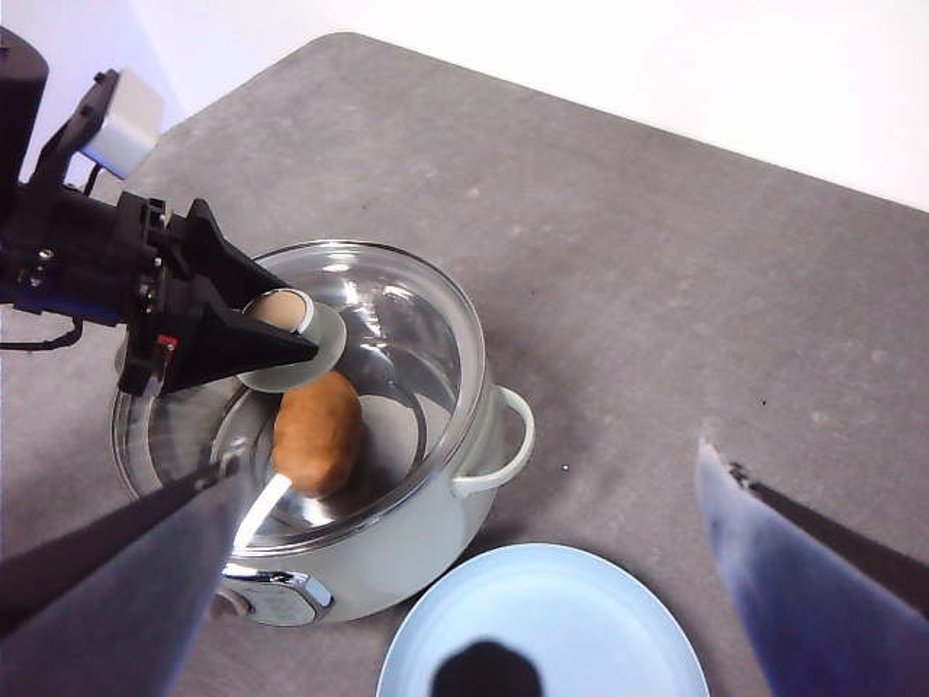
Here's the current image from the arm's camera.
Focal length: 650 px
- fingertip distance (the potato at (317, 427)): 31.8 centimetres.
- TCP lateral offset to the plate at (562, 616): 1.0 centimetres to the right.
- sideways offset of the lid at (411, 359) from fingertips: 5.0 centimetres to the left.
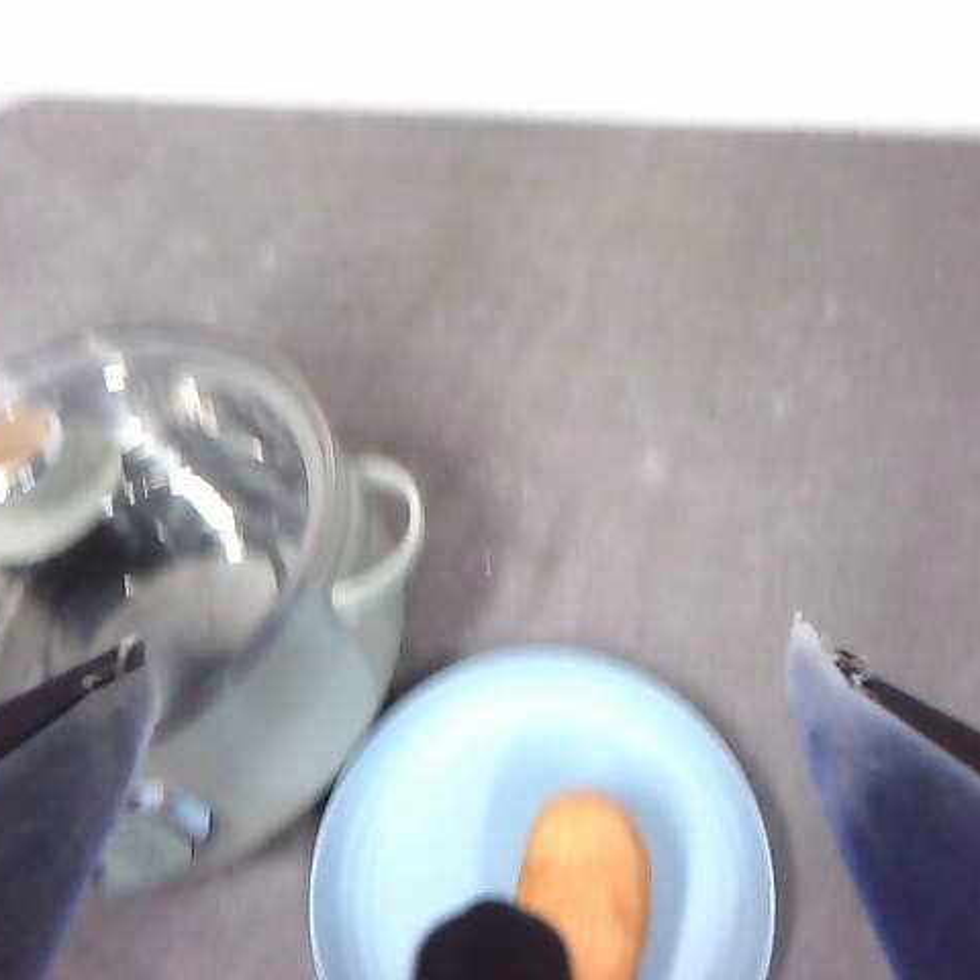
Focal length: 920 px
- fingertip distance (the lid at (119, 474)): 29.6 centimetres.
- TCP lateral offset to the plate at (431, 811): 2.1 centimetres to the left.
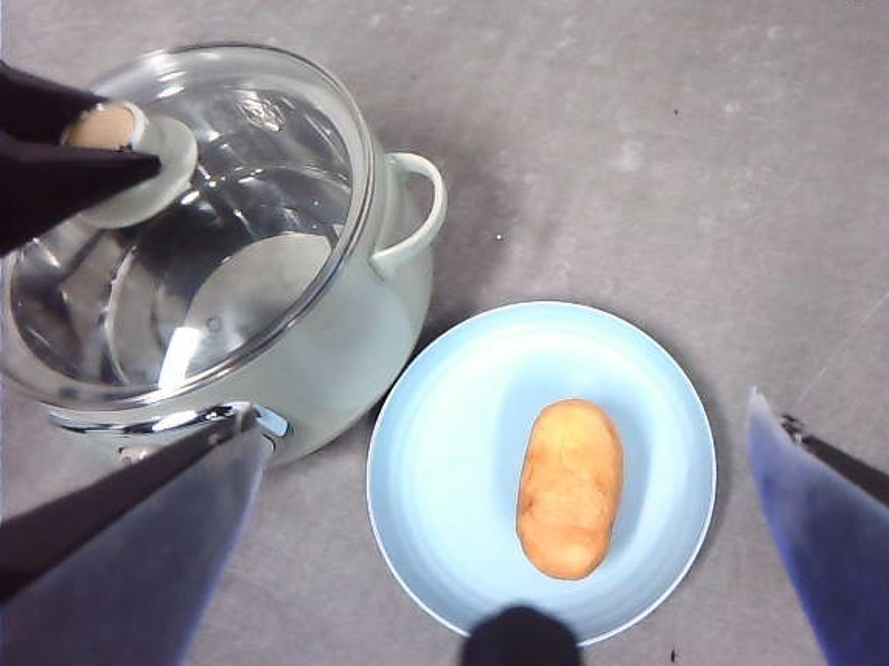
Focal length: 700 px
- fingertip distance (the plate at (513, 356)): 32.0 centimetres.
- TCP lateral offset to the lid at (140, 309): 24.9 centimetres to the left.
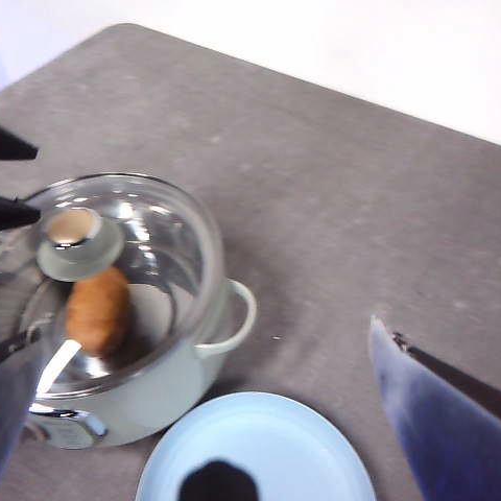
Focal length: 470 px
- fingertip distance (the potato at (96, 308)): 31.9 centimetres.
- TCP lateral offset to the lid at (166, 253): 4.8 centimetres to the left.
